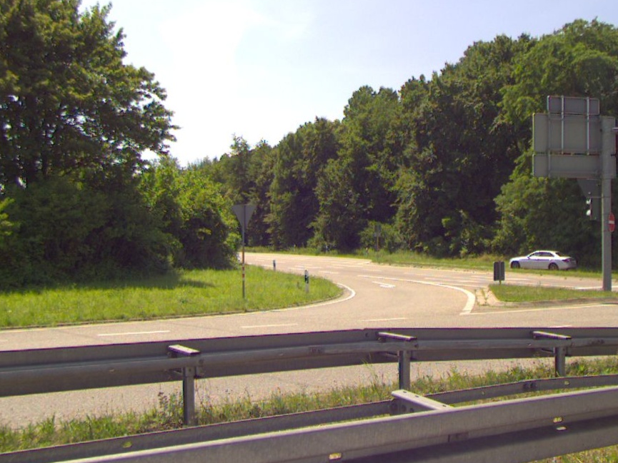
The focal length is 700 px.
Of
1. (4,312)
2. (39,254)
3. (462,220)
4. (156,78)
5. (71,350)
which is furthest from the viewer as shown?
(462,220)

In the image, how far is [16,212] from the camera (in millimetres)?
22359

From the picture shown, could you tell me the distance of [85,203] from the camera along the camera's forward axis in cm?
2326

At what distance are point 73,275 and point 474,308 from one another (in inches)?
506

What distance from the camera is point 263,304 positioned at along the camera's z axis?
64.9 feet

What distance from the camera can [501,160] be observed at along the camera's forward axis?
212 ft

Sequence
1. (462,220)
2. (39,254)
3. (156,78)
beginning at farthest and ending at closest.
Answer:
(462,220) > (156,78) > (39,254)

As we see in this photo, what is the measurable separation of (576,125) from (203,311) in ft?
46.5

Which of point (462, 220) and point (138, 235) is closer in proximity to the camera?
point (138, 235)

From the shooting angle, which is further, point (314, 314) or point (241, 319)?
point (314, 314)

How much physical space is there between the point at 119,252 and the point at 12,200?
16.2 feet

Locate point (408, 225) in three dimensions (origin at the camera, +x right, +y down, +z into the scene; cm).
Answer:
(997, -62, 7101)

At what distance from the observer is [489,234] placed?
5982cm

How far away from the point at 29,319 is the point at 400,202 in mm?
59797

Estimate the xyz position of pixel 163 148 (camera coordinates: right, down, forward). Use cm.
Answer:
(-581, -317, 2785)

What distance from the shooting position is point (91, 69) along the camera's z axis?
1080 inches

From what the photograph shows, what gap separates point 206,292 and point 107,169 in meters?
11.2

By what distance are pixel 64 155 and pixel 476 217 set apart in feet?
148

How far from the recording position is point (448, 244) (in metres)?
65.1

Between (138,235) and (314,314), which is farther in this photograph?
(138,235)

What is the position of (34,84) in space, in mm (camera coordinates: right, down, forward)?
(-9618, -4951, 24452)

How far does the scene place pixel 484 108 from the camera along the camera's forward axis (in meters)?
66.7

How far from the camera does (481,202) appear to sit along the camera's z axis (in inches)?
2737
